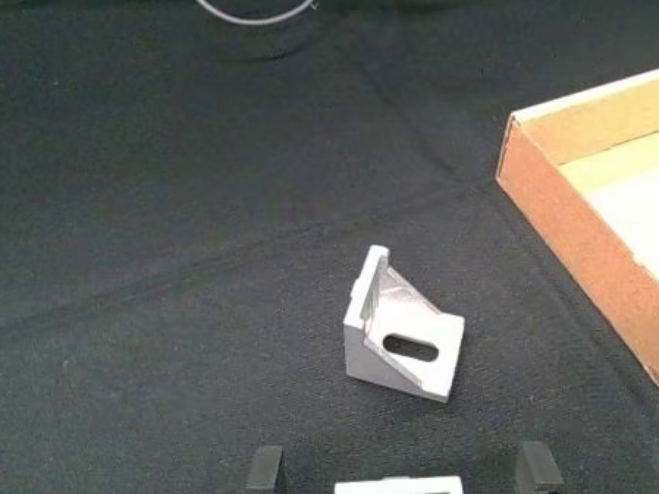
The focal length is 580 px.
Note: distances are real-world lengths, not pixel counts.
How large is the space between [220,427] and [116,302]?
0.074 m

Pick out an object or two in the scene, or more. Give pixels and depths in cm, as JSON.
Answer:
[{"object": "tan cardboard box", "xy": [623, 270], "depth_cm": 21.2}]

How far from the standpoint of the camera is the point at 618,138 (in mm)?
290

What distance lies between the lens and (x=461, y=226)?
264mm

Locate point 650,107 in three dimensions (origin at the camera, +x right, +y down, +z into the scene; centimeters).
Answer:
(16.1, -7.0, 28.4)

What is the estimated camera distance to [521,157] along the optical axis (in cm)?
25.5

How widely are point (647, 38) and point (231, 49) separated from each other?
0.857 ft

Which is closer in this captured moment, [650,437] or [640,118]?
[650,437]

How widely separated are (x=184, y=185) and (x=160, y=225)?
2.6 centimetres

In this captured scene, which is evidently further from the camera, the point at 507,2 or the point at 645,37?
the point at 507,2

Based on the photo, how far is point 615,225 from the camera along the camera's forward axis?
10.34 inches

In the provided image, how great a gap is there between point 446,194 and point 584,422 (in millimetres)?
122

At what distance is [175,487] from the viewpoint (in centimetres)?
19.6

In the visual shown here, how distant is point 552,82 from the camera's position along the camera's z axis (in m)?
0.333

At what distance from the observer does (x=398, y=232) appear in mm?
263

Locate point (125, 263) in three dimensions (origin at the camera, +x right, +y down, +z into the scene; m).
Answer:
(-0.089, 0.007, 0.257)

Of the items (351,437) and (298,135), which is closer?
(351,437)

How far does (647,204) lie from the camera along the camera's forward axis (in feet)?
0.886
